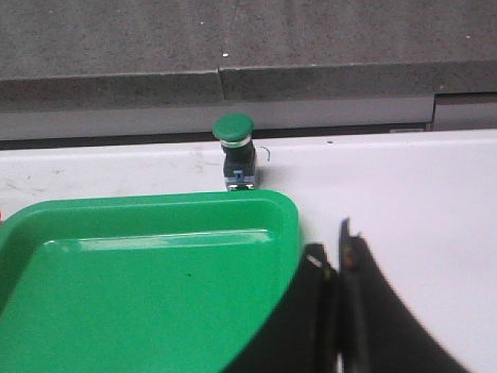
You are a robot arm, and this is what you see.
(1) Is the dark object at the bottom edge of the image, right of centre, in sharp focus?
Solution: No, it is blurred.
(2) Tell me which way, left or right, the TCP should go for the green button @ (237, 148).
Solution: Left
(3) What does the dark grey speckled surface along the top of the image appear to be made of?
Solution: Stone or a stone-like material.
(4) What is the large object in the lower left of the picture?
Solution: It is a green tray with a raised rim.
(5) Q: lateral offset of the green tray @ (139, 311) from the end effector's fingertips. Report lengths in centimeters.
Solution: 15.3 cm to the left
